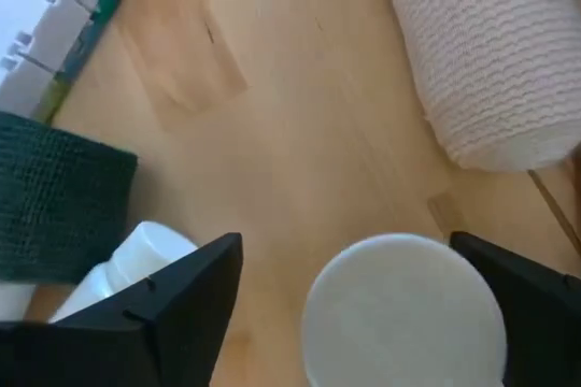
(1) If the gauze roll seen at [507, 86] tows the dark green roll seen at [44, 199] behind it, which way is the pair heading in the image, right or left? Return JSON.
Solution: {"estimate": "right"}
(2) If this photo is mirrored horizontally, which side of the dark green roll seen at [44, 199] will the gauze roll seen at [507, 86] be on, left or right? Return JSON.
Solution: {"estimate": "left"}
